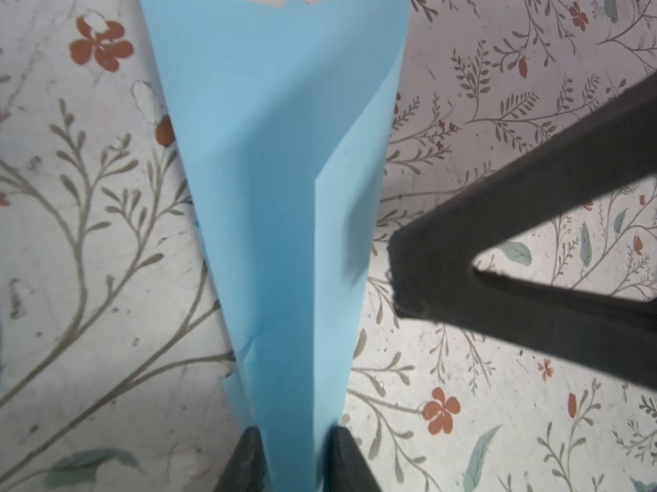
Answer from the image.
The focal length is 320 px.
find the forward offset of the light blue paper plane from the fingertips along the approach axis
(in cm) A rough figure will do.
~7 cm.
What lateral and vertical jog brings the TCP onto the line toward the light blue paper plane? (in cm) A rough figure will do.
0 cm to the left, 9 cm up.
